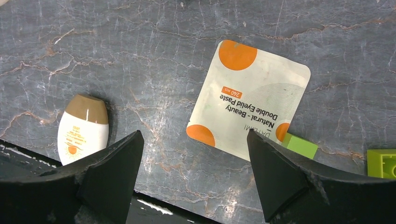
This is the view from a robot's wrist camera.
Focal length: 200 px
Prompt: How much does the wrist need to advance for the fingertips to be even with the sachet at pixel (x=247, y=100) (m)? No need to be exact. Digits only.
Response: 0.06

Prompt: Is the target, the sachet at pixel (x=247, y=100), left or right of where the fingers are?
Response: right

